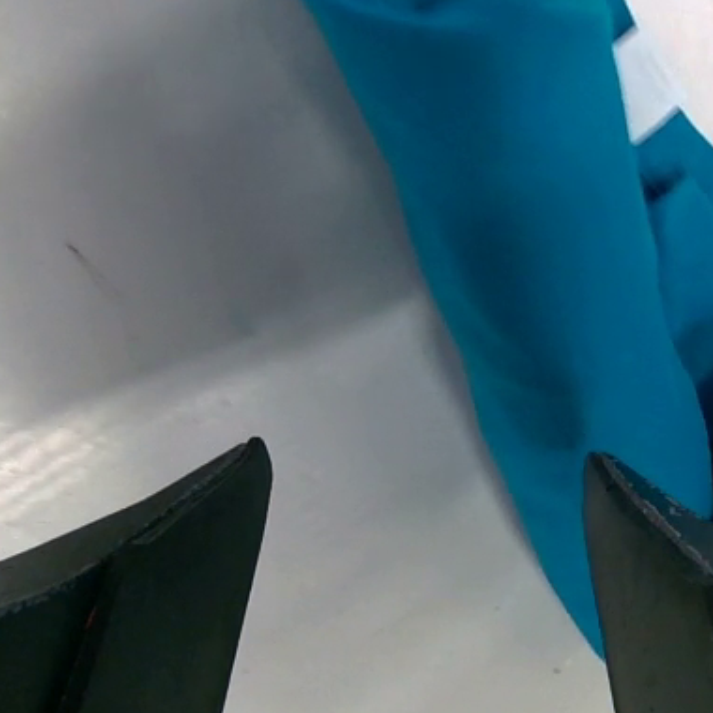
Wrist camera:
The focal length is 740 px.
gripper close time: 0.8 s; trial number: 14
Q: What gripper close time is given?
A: The gripper close time is 0.8 s.
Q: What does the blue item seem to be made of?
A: It seems to be made of soft fabric.
Q: remaining gripper advance to the teal-blue t-shirt at <550, 280>, in cm? Digits only.
A: 4
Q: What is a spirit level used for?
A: A spirit level is used to check whether a surface is exactly horizontal or vertical.
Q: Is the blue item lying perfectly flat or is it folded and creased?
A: It is folded and creased.
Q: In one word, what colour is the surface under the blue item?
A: White
Q: By how much, and which way, is the teal-blue t-shirt at <550, 280> off to the side of the gripper, in cm? Digits only. Use signs: + is right.
A: 3
